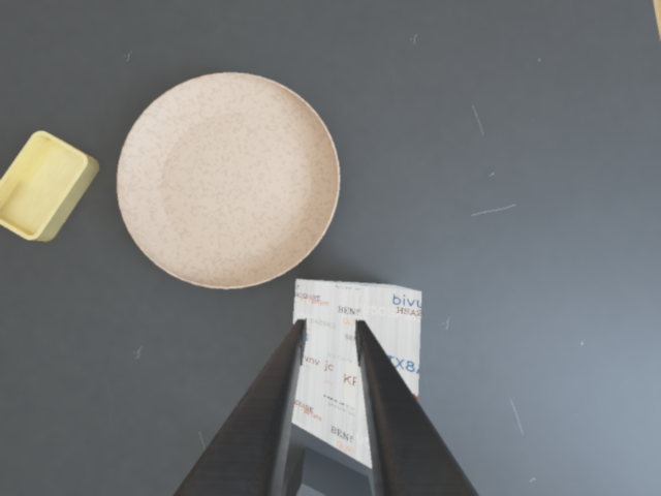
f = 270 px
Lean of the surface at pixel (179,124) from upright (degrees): 71
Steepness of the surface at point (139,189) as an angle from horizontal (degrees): 27
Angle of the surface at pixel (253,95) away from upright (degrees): 63
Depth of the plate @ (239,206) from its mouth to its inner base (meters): 0.02
